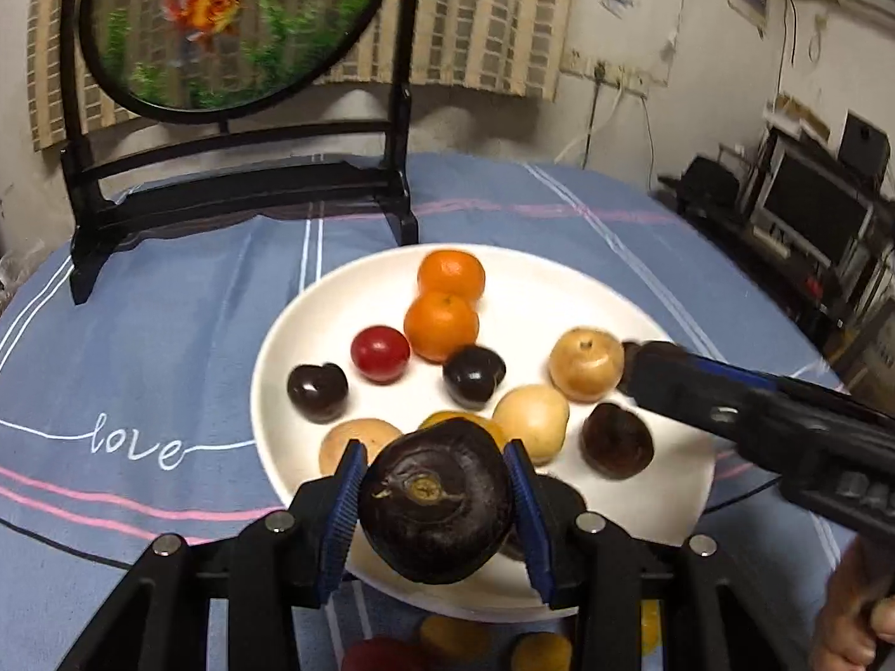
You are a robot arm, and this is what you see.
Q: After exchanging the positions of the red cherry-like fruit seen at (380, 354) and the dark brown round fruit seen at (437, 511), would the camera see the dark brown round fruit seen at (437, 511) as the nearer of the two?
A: no
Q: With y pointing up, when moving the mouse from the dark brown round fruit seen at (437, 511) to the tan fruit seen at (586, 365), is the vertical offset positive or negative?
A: positive
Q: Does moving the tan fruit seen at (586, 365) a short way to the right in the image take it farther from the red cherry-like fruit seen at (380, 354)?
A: yes
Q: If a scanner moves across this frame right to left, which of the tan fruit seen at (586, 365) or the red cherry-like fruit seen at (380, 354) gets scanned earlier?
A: the tan fruit
